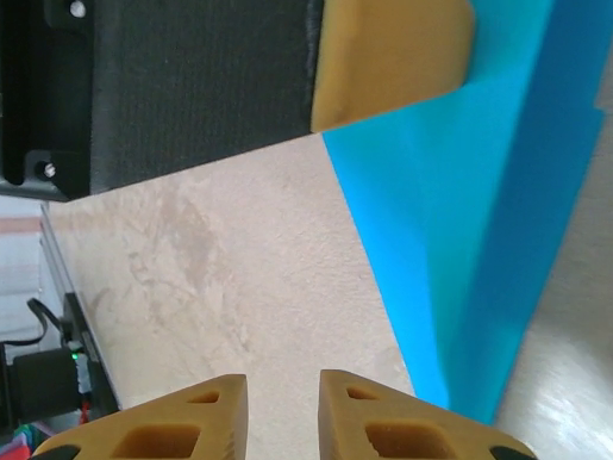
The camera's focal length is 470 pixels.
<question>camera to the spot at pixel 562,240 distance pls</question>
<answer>10.1 cm.</answer>
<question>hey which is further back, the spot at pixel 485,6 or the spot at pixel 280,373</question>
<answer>The spot at pixel 280,373.</answer>
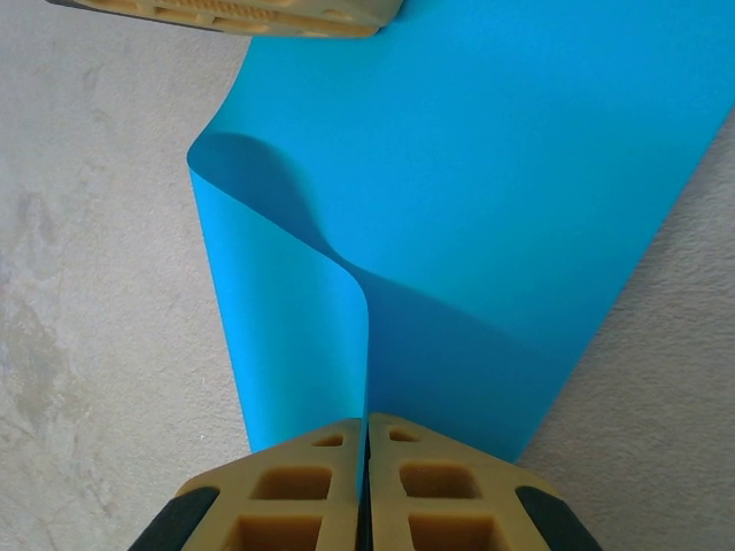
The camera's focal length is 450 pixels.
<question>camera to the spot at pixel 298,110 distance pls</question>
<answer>10.2 cm.</answer>
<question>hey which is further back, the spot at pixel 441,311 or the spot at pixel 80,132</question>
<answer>The spot at pixel 80,132.</answer>
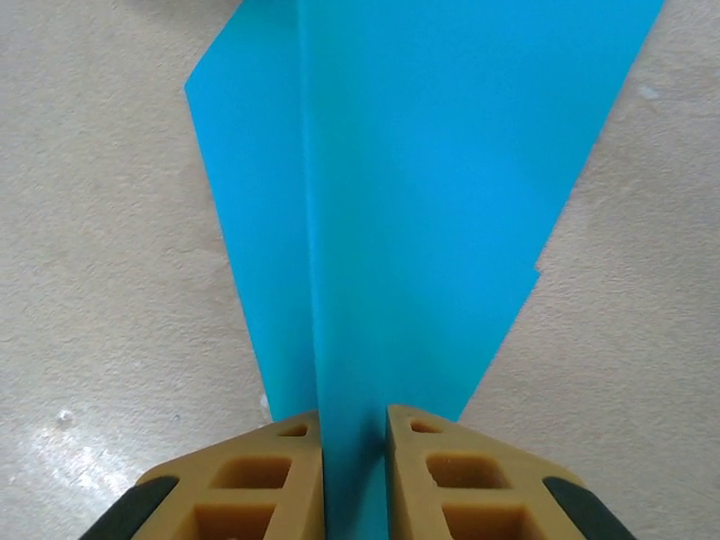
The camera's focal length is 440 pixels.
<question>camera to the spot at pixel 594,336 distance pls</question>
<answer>10.3 cm.</answer>
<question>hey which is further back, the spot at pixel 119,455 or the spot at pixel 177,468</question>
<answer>The spot at pixel 119,455.</answer>
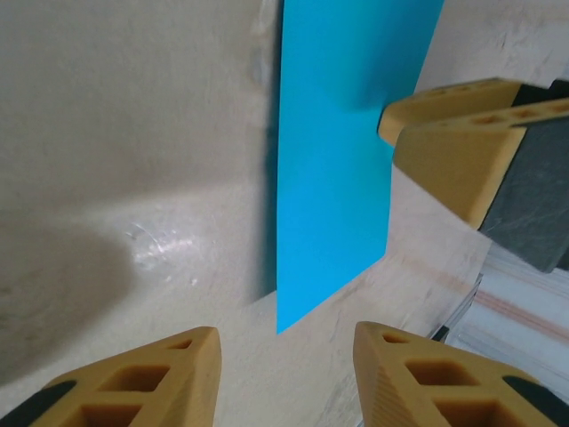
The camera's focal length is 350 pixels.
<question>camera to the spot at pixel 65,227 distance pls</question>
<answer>7.8 cm.</answer>
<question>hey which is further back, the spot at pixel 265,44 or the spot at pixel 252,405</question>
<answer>The spot at pixel 252,405.</answer>
